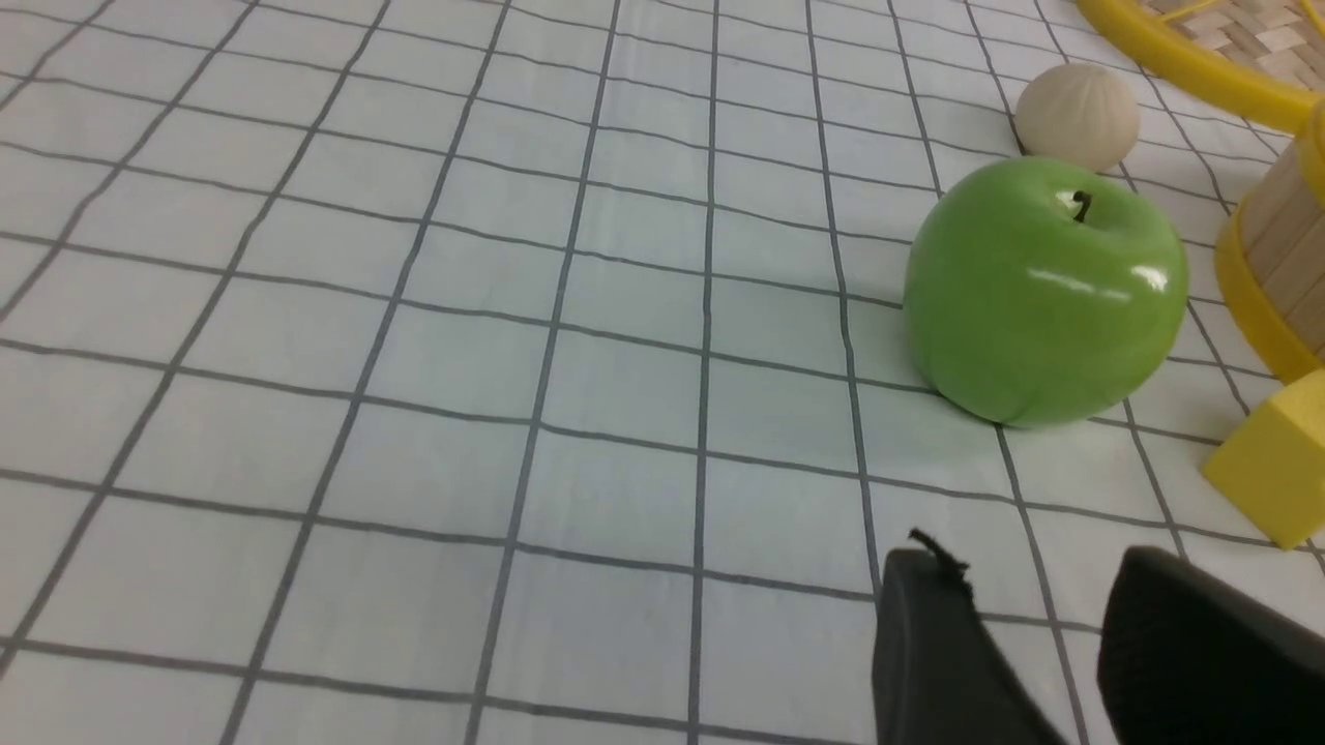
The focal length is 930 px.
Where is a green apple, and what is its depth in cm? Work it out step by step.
Location: (1047, 270)
Opposite edges: (913, 245), (1170, 348)
Apparent size = sqrt((1170 - 913)**2 + (348 - 245)**2) = 277 px
Actual size ~ 7.8 cm
Depth = focal length * actual size / apparent size = 930 * 7.8 / 277 = 26.2 cm
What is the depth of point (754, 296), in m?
0.321
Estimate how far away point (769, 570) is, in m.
0.246
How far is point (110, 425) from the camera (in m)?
0.238
